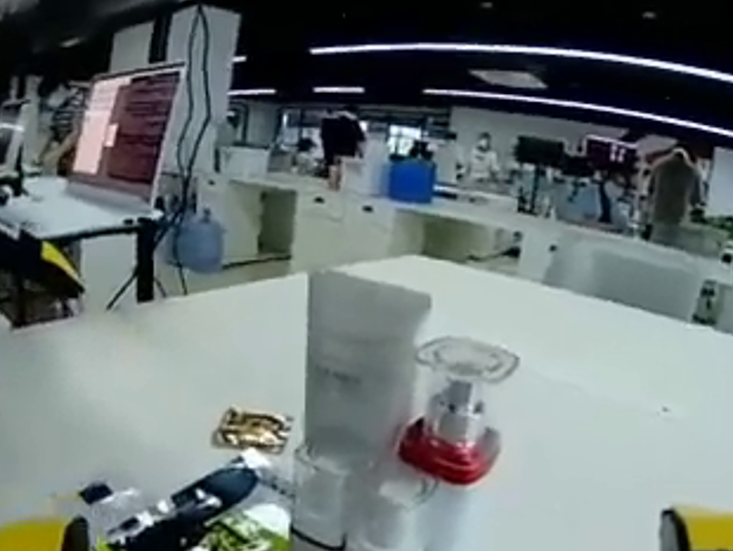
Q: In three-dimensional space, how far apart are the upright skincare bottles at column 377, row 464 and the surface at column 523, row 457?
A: 270 mm
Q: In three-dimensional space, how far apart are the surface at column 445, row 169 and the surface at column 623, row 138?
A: 2007 mm
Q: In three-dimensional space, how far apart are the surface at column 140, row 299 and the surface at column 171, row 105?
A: 395 mm
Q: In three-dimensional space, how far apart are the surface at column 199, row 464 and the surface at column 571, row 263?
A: 1204 mm
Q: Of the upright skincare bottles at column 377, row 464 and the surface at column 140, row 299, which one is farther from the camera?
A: the surface at column 140, row 299
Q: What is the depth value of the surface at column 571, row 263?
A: 1312 mm
